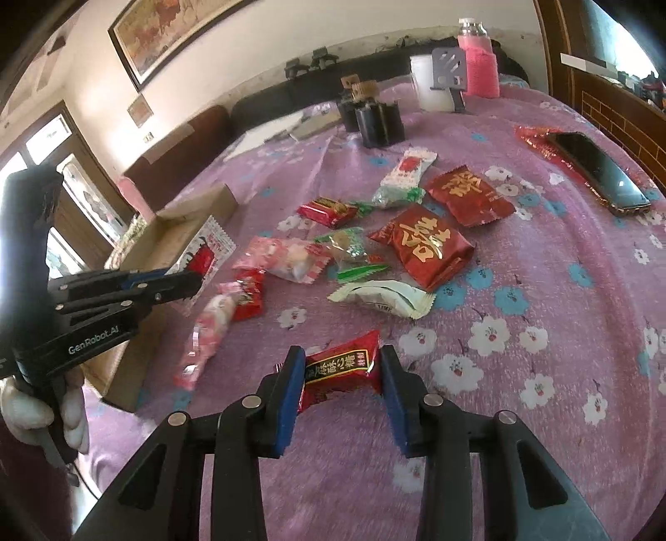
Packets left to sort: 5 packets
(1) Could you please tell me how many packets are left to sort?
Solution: There are 5 packets left to sort.
(2) farther from camera: the spot at pixel (230, 393) or the red candy packet at (344, 371)?
Solution: the spot at pixel (230, 393)
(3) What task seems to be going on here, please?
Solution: Picking up wrapped snacks, possibly to box them.
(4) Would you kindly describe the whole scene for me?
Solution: A table covered with a purple flowered cloth holds a scattering of wrapped snacks, and the gripper in front has a red one between its jaws. A second gripper, held by a gloved hand, is at the left near an open cardboard box. A phone, some dark containers and a pink bottle are also on the table, with a framed picture on the wall behind.
(5) Camera-to-white cup at (429, 83) range? Use inches.
Solution: 12 inches
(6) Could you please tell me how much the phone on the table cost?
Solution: I'm sorry, but the phone's price can't be told from this photo.
